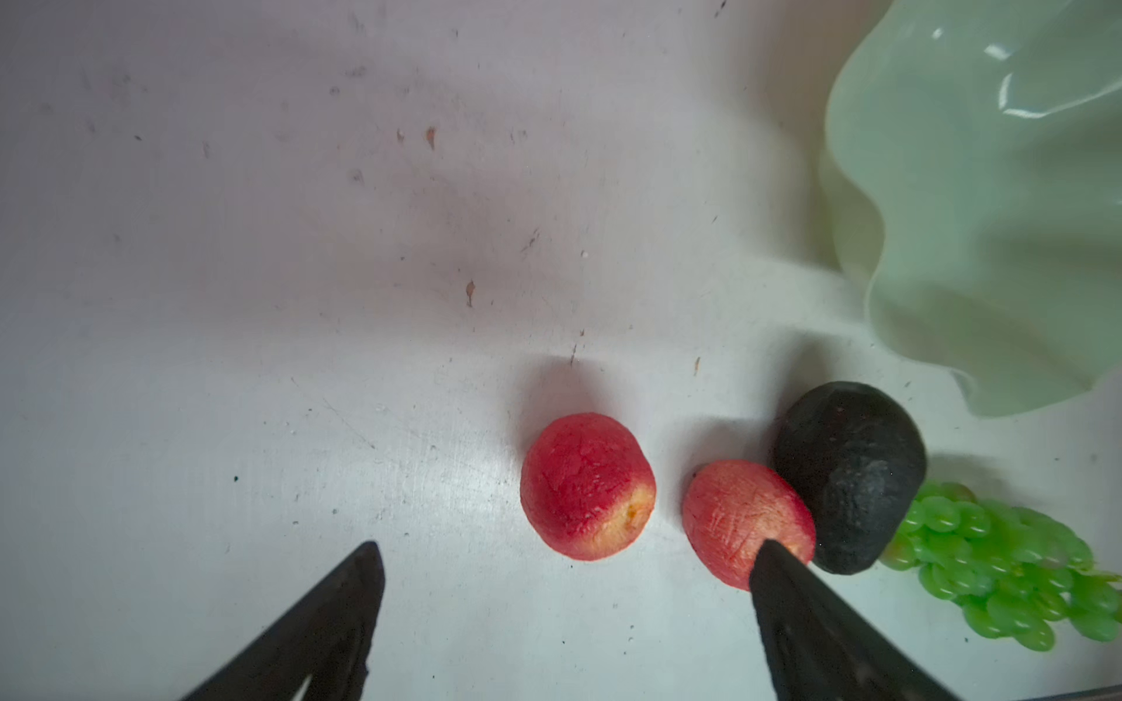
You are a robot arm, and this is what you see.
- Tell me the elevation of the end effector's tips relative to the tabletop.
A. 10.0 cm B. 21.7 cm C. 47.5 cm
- A.
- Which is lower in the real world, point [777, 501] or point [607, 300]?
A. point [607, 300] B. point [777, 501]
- A.
